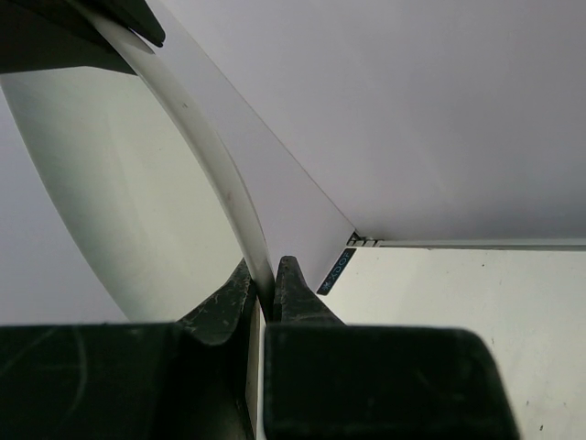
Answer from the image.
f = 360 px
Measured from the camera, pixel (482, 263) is 45 centimeters away.
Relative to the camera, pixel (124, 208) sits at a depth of 21 centimeters.
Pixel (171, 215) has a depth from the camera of 19 centimeters.
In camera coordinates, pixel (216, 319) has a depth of 8 centimeters.
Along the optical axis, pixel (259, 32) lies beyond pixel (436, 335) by 45 centimeters.
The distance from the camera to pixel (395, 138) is 48 centimeters.
